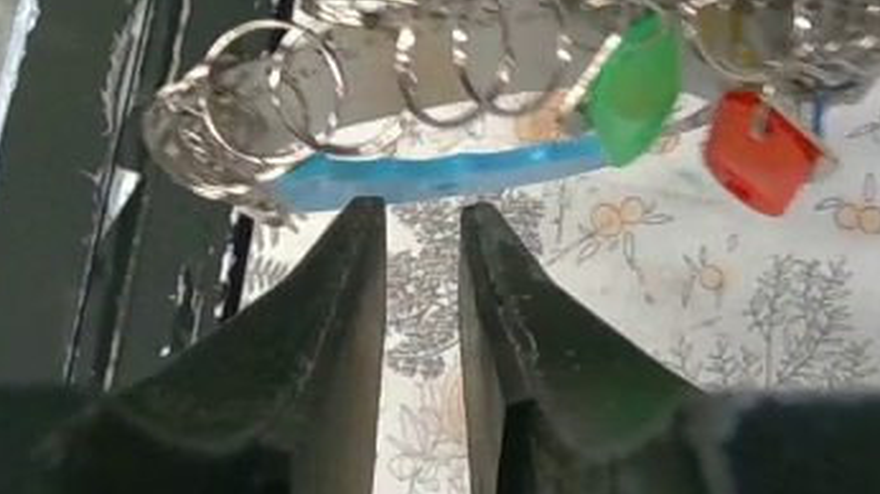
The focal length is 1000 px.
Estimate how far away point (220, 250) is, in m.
0.403
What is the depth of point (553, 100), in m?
0.168
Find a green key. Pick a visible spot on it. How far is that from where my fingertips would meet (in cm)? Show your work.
Where the fingertips would meet: at (421, 228), depth ≈ 14.9 cm
Green key: at (629, 105), depth ≈ 16.6 cm
Ahead = object depth − fingertip depth = 16.6 − 14.9 = 1.7 cm
Right of the fingertips ≈ 3.5 cm
Down from the fingertips ≈ -1.8 cm
Straight-line distance = √(ahead² + right² + down²) = √(1.7² + 3.5² + (-1.8)²) = 4.3 cm
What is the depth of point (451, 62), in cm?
16.3
